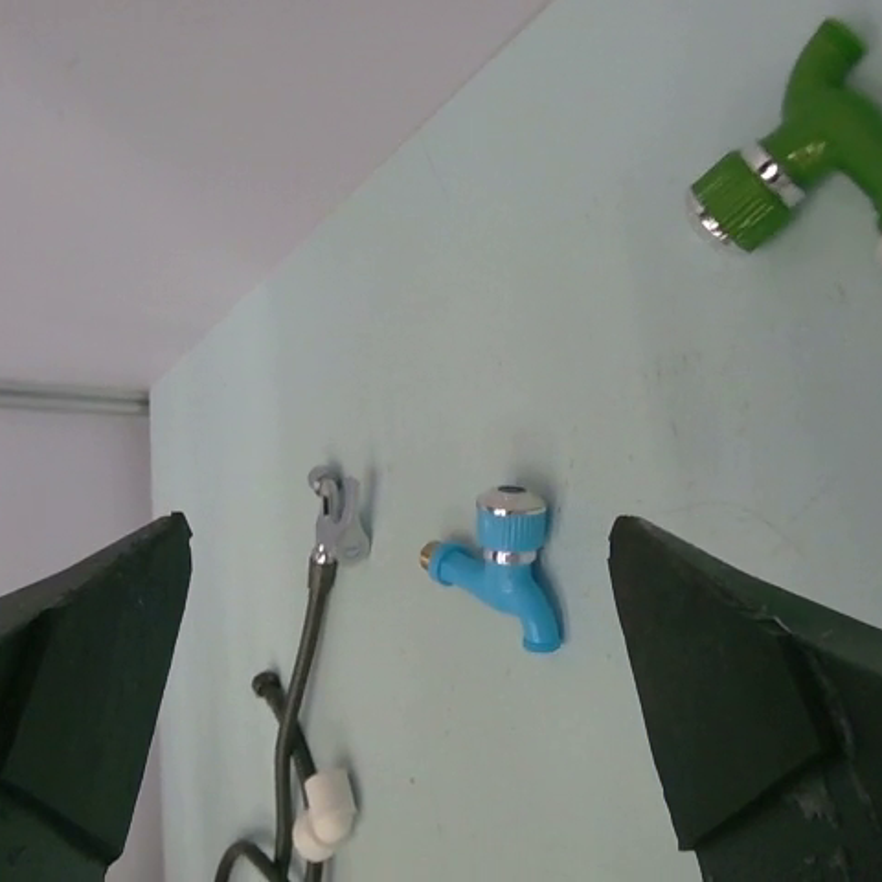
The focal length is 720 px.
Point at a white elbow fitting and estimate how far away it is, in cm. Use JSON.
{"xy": [322, 825], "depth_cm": 53.1}
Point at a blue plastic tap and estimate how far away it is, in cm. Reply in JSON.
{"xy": [511, 513], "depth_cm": 38.2}
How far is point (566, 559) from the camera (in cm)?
38.9
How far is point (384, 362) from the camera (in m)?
0.543
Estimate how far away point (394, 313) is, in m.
0.533
